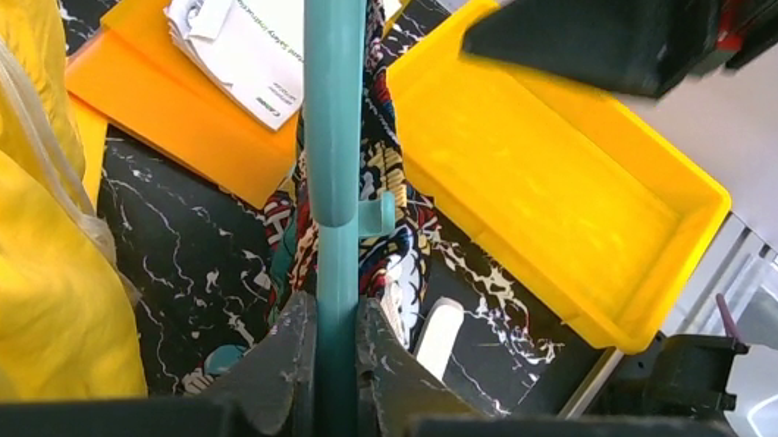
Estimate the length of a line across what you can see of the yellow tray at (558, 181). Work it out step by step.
Real size ~ 36.9 cm
Opposite edges: (404, 57), (683, 287)
Size in pixels = sqrt((683 - 404)**2 + (287 - 57)**2) = 362 px
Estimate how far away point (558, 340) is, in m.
0.584
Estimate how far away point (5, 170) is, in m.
0.173
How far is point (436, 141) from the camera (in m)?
0.647
